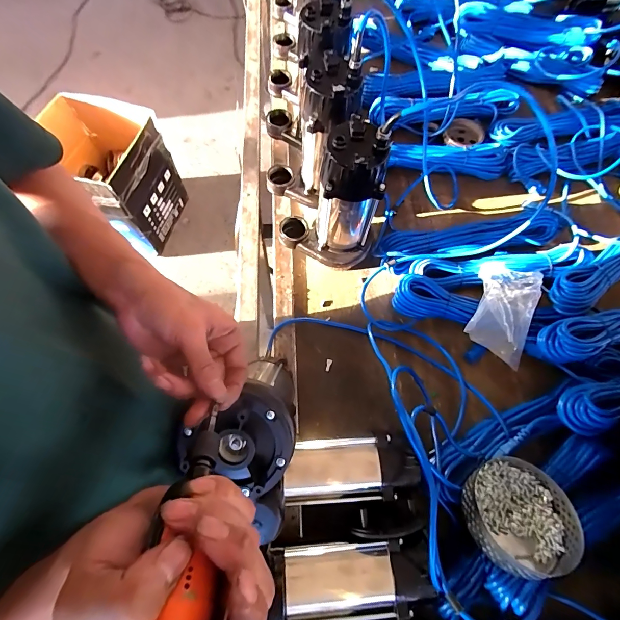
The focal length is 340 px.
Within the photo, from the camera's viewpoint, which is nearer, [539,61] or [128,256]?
[128,256]

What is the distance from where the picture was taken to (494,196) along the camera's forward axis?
791 millimetres

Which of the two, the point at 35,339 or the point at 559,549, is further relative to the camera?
the point at 559,549

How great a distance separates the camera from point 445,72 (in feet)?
2.88

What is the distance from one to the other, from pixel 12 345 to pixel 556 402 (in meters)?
0.69

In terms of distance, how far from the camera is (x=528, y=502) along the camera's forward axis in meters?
0.48

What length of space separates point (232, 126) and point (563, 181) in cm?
175.4

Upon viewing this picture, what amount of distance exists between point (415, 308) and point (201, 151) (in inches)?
70.09

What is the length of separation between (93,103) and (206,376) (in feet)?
5.20

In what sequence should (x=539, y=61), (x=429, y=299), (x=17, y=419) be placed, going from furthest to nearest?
(x=539, y=61) > (x=429, y=299) > (x=17, y=419)

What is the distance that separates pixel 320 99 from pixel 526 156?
53.9cm

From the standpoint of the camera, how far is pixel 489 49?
0.94m

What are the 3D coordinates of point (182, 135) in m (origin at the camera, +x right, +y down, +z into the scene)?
(-0.718, -0.982, 1.931)

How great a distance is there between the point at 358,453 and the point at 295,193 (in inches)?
19.05

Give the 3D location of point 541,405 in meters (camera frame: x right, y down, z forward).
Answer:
(0.381, 0.157, 0.565)

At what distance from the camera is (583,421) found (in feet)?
1.69

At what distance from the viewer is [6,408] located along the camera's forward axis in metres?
0.22

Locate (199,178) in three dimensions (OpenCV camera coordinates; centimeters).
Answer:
(-59.3, -70.4, 183.5)

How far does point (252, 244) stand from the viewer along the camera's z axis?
697 mm

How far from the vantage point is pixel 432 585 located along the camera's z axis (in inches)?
16.60

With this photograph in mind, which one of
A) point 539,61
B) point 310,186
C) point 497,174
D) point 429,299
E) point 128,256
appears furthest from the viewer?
point 539,61

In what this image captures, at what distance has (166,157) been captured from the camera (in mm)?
1466
